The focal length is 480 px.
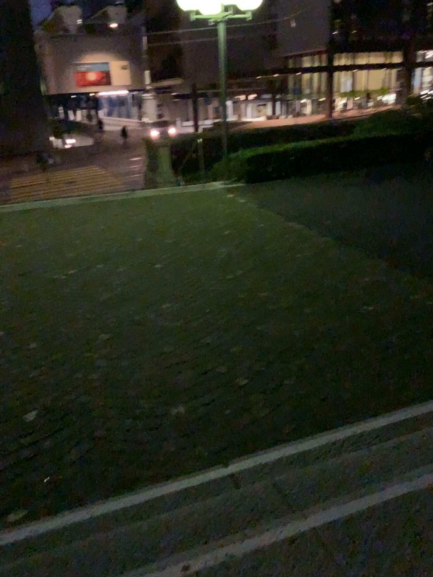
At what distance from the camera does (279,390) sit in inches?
121

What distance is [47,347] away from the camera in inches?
149

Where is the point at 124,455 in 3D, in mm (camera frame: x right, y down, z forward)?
(-488, 923, 2564)

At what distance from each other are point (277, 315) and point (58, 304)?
209 cm

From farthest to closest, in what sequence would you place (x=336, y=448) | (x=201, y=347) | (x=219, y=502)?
(x=201, y=347), (x=336, y=448), (x=219, y=502)

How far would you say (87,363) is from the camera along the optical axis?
352cm

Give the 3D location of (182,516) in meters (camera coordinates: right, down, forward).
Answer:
(-0.13, 0.89, 1.83)

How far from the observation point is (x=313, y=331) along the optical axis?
12.4 feet

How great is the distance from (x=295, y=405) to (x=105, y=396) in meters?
1.20

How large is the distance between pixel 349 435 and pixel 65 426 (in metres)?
1.62

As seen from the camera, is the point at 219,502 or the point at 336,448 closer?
the point at 219,502

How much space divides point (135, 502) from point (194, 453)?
0.66 metres

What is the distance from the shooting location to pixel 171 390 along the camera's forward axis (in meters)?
3.15

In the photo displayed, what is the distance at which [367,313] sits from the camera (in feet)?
13.2

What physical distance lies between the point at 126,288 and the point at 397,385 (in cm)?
287

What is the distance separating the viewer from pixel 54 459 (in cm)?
256

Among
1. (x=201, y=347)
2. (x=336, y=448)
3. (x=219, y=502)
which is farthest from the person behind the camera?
(x=201, y=347)

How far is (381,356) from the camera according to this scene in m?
3.36

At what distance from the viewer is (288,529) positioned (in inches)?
62.8

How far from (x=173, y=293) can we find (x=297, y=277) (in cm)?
128

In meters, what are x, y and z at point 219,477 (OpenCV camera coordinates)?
(0.01, 0.90, 2.20)
